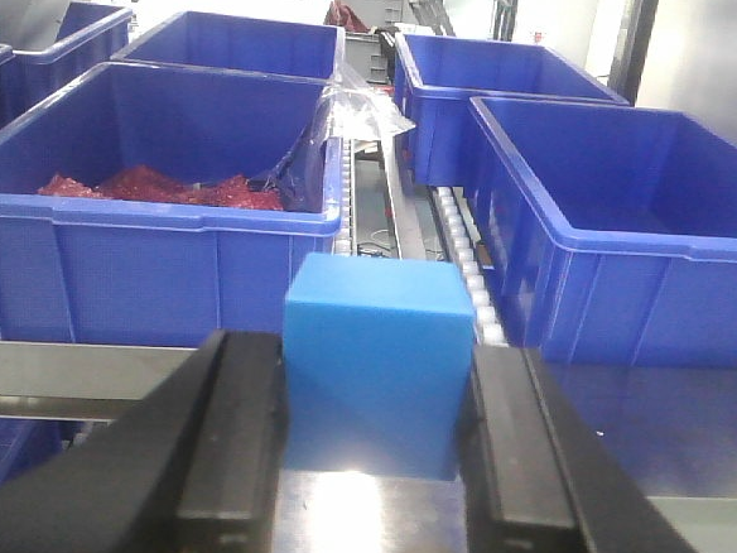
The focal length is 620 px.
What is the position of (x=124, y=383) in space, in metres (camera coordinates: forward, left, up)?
(0.615, 0.238, -0.104)

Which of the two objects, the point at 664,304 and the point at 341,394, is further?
the point at 664,304

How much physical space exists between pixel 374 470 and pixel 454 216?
84.2cm

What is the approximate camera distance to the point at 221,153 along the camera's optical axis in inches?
37.69

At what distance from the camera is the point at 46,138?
2.314 ft

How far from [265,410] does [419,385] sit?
0.030m

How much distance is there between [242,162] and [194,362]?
89.7 centimetres

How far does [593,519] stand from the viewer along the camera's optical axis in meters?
0.076

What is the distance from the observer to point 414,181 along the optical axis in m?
1.009

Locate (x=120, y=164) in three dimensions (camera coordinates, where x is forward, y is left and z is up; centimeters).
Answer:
(92.5, 36.9, 16.7)

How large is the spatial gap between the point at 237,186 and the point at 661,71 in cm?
81.0

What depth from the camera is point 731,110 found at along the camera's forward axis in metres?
0.962

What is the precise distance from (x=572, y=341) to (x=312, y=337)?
0.580m

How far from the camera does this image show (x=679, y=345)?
0.654 metres

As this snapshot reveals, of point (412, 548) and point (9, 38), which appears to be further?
point (9, 38)

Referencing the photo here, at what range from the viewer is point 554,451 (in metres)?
0.089

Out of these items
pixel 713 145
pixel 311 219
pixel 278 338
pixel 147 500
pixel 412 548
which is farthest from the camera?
pixel 713 145

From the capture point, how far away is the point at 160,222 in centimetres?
51.9

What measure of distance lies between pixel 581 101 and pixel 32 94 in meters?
0.836

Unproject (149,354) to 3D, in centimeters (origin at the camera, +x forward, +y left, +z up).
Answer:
(60.3, 21.0, -7.4)

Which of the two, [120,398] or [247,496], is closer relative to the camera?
[247,496]

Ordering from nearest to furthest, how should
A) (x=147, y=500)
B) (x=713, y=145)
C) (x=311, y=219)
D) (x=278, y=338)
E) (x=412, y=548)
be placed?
(x=147, y=500), (x=278, y=338), (x=412, y=548), (x=311, y=219), (x=713, y=145)

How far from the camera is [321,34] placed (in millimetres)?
1301
